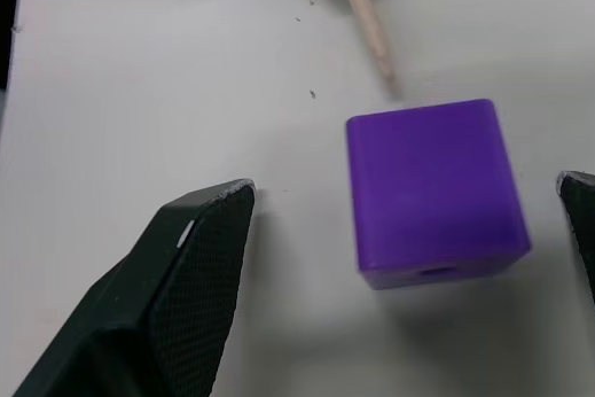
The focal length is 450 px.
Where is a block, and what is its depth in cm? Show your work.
Location: (433, 186)
Edges: (353, 205), (515, 183)
Size in pixels = √((515 − 353)² + (205 − 183)²) = 163 px
Real size ≈ 3.0 cm
Distance = focal length × real size ÷ size in pixels = 450 × 3.0 ÷ 163 = 8.3 cm
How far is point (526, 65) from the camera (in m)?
0.117
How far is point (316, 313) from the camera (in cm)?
9.6
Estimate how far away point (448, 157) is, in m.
0.085
